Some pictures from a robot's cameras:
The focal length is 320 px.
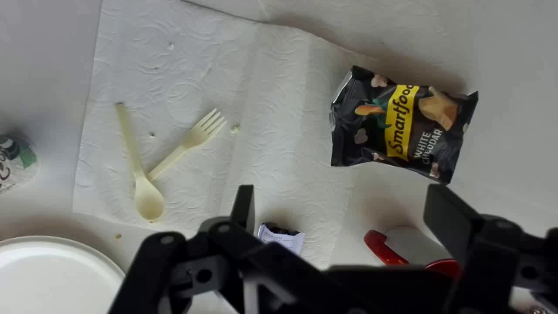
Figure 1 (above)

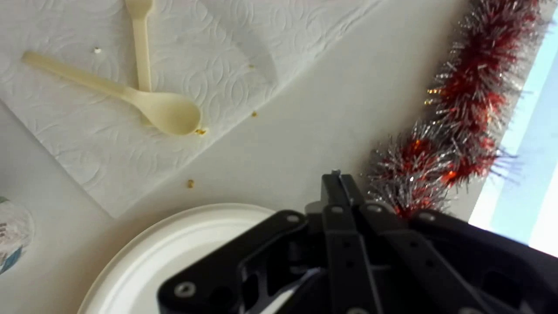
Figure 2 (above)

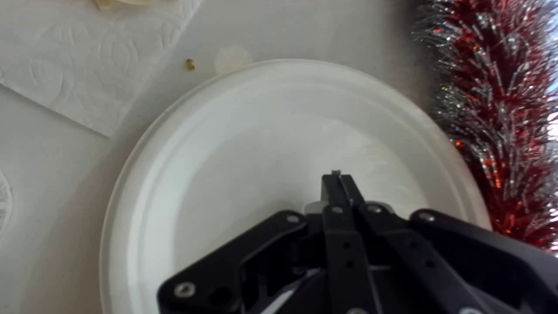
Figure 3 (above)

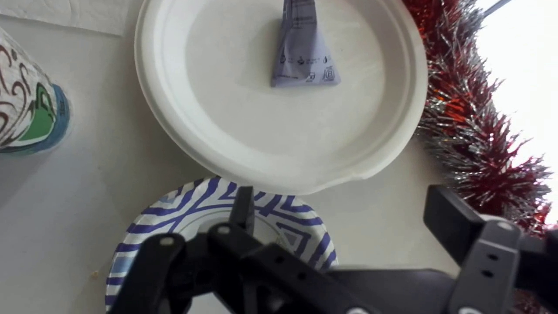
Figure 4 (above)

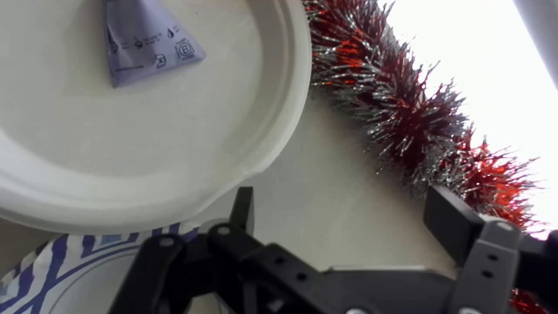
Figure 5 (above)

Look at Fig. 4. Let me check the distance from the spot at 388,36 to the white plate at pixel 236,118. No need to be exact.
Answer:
15 centimeters
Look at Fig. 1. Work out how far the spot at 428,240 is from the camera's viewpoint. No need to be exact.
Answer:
37 centimeters
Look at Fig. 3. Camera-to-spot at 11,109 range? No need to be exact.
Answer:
18 centimeters
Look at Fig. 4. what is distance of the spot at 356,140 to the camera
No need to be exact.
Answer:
25 centimeters
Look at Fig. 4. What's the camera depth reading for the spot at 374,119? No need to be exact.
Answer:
25 centimeters
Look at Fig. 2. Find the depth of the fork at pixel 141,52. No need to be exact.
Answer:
27 centimeters
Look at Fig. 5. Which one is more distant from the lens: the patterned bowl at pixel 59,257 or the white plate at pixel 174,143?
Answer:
the white plate
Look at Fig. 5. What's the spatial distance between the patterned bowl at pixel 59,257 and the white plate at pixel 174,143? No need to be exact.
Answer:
8 centimeters
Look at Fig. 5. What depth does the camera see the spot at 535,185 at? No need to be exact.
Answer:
27 centimeters
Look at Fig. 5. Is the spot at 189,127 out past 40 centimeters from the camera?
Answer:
no
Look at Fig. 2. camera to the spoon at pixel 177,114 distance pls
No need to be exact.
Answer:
28 centimeters
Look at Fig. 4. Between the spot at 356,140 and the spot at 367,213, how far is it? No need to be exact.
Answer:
6 centimeters
